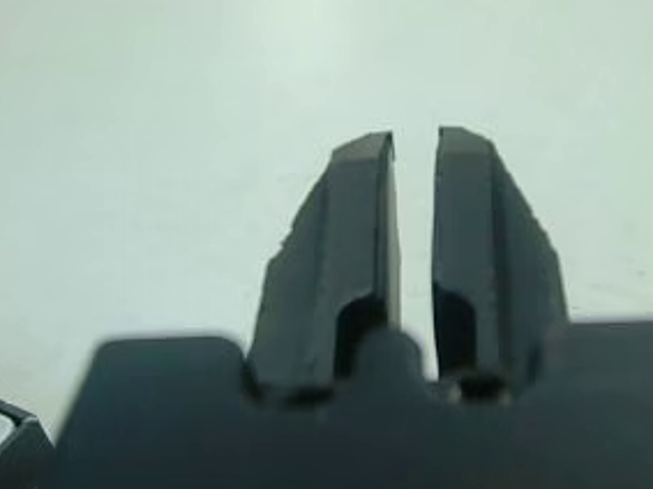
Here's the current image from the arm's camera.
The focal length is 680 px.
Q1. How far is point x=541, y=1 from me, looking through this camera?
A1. 474 mm

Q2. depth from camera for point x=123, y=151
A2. 361 mm

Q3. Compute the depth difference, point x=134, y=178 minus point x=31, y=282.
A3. 50 mm

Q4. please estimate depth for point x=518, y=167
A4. 320 mm

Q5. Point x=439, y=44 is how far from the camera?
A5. 428 mm

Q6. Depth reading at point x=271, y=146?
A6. 353 mm

